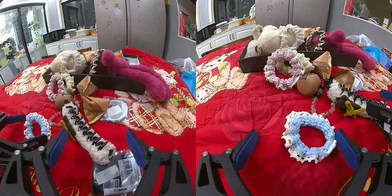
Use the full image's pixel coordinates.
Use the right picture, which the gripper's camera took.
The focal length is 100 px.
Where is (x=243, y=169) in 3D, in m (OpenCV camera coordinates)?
(-0.059, 0.082, 0.077)

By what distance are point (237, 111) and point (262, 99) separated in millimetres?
43

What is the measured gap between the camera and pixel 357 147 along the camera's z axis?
2.54 inches

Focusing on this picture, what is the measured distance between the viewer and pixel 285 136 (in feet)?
0.304

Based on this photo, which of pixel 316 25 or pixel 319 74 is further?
pixel 316 25

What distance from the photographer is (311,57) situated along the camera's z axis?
0.641 feet

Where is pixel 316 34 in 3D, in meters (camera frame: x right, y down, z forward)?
(0.055, -0.164, 0.203)

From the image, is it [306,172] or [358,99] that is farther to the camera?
[358,99]

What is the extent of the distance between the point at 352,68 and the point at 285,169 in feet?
0.914

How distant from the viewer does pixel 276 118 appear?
125 millimetres

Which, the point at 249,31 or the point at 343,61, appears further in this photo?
the point at 249,31

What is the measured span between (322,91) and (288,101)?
60 mm

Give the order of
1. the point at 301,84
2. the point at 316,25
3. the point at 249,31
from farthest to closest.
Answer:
the point at 249,31
the point at 316,25
the point at 301,84

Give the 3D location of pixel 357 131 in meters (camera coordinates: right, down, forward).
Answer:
(0.094, 0.048, 0.113)

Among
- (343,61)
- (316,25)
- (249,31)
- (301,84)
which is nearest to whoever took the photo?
(301,84)

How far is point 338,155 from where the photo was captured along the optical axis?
0.305ft

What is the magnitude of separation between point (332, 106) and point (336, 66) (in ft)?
0.457

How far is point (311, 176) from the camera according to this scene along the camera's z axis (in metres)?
0.078

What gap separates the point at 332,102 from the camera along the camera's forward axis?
14.3 centimetres

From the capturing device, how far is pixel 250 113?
0.419ft

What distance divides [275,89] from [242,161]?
4.78 inches

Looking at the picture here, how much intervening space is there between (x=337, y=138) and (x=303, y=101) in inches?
2.91

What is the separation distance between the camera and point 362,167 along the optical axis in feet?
0.135
